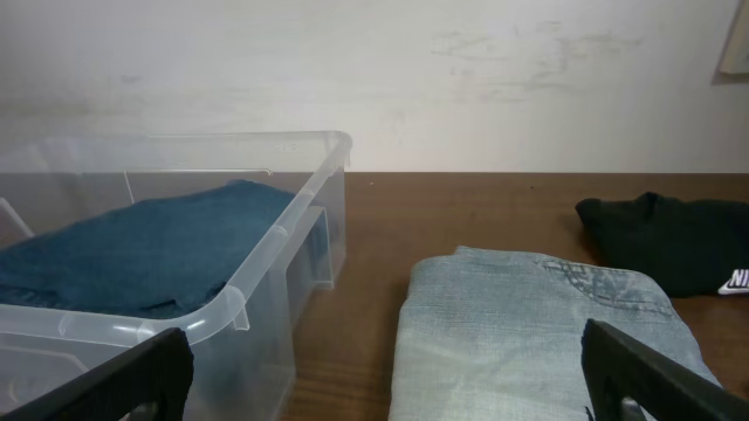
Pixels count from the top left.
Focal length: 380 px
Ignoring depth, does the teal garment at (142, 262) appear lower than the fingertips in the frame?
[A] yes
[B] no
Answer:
[B]
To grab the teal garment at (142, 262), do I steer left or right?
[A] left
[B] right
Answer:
[A]
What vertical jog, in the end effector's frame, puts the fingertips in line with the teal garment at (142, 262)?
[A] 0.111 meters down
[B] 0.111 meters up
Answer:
[A]
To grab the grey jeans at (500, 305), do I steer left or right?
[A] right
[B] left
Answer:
[A]
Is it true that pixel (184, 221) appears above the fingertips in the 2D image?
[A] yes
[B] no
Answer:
[A]
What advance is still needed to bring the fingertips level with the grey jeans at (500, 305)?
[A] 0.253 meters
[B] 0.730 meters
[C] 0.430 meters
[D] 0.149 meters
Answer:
[D]
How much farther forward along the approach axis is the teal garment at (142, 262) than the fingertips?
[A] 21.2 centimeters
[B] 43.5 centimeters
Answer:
[A]
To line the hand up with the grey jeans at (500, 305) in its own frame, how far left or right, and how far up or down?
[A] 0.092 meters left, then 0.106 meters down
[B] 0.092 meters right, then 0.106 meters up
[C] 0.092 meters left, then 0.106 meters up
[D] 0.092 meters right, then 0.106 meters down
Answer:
[D]
